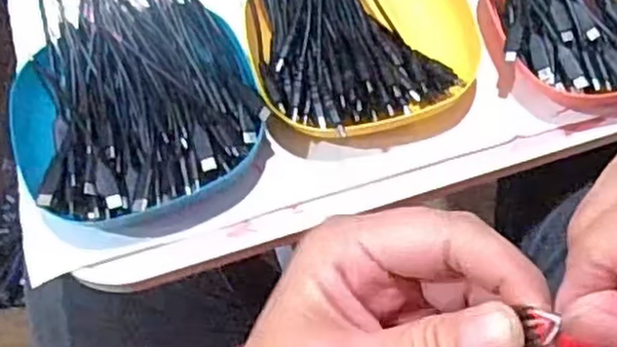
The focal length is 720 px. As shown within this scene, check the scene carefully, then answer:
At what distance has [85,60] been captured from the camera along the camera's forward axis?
17.85 inches

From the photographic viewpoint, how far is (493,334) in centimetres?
19.6

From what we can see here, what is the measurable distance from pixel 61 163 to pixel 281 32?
0.146 m

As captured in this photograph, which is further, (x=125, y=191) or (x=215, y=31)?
(x=215, y=31)

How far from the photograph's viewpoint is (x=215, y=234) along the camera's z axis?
1.399ft

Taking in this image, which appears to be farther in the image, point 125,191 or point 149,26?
point 149,26

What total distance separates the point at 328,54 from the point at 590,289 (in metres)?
0.270

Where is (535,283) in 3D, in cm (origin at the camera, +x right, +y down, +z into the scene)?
(6.4, 3.1, 19.9)

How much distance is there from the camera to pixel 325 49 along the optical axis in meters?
0.428

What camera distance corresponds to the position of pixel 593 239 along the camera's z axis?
7.07 inches

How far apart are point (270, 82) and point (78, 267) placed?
0.151m

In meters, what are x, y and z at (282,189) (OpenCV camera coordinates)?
(-0.015, 0.009, 0.428)

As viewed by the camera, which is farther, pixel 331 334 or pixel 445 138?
pixel 445 138

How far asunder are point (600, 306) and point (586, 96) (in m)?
0.255

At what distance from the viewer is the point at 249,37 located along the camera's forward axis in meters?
0.449

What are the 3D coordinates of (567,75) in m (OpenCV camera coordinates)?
(0.149, -0.056, 0.403)

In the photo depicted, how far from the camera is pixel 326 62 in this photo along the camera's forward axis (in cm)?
42.4

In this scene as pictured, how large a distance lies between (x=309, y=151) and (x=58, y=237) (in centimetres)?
15.0

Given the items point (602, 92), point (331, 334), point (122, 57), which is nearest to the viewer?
point (331, 334)

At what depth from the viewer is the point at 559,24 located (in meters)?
0.415

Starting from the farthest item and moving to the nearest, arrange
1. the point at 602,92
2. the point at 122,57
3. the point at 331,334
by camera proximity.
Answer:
1. the point at 122,57
2. the point at 602,92
3. the point at 331,334

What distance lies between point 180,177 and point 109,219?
4.5cm

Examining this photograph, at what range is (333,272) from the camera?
22.1 cm
